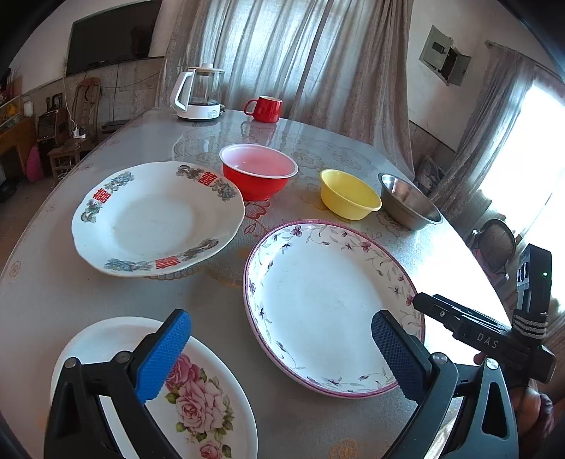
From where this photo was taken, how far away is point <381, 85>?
around 1302 mm

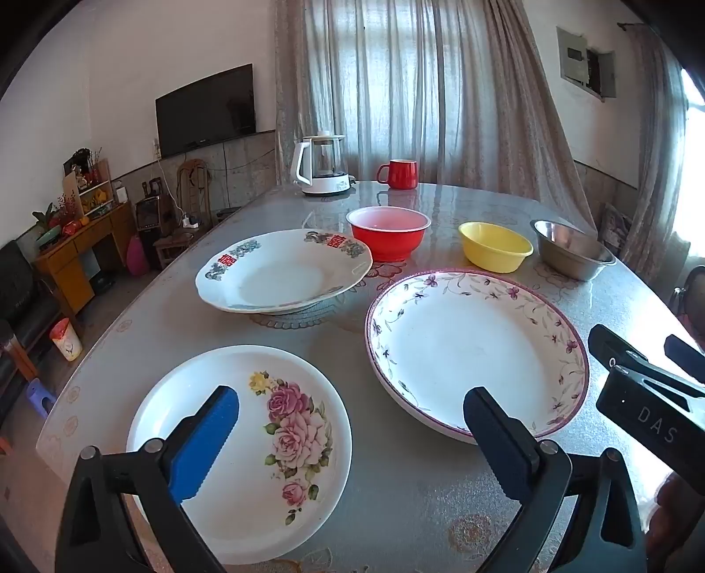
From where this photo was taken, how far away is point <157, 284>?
around 342 mm

